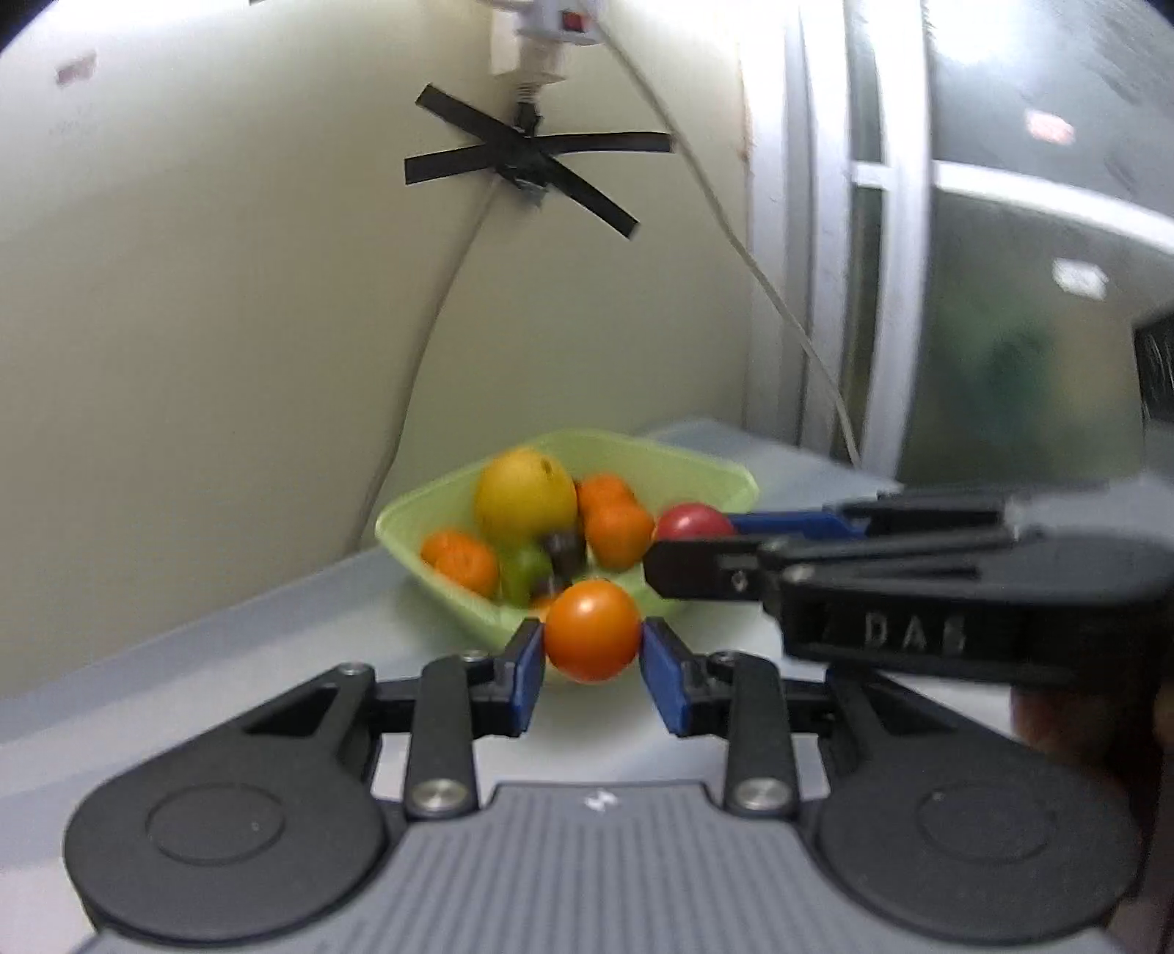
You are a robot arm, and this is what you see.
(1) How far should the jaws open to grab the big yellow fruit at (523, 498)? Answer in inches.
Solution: ~2.4 in.
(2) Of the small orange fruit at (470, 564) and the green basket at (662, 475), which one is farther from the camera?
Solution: The green basket.
